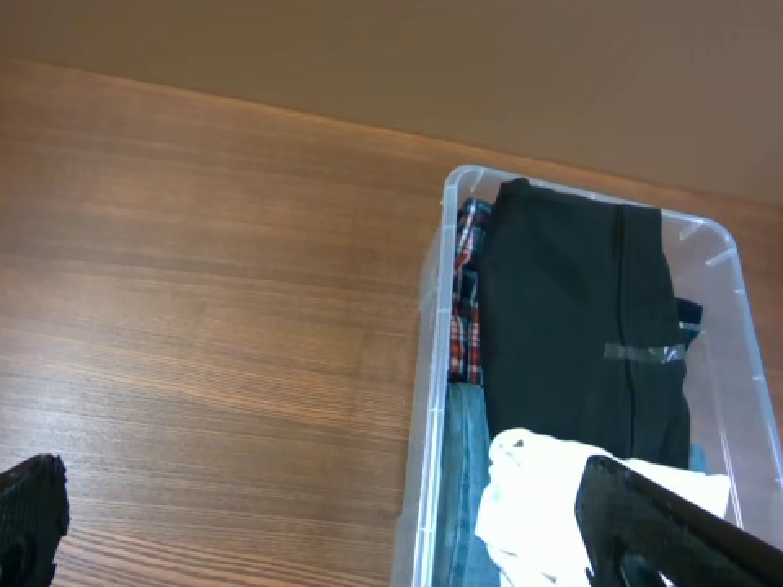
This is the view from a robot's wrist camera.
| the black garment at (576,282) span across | 6.4 in |
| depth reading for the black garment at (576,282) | 17.7 in |
